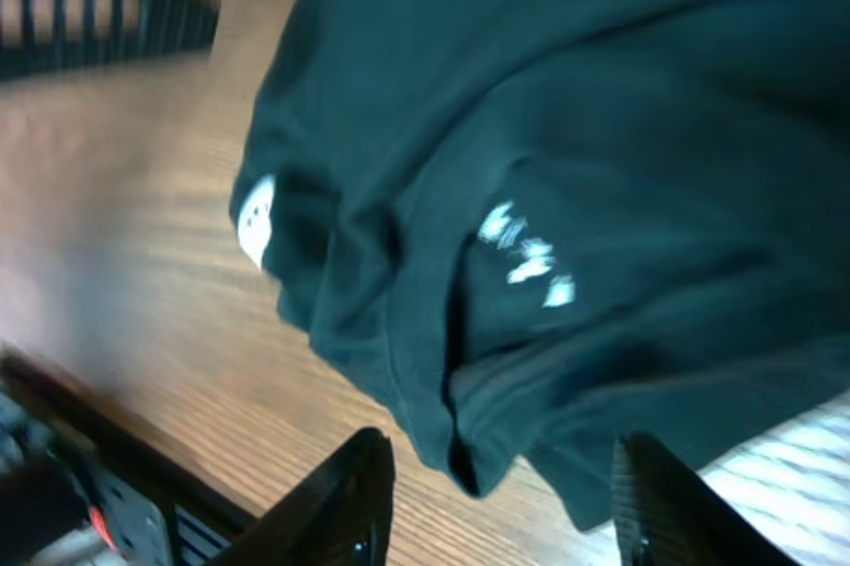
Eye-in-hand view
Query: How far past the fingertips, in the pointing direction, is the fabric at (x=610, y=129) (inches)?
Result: About 2.7 inches.
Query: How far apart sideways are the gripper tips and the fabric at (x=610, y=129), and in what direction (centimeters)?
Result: 2.6 centimeters to the right.
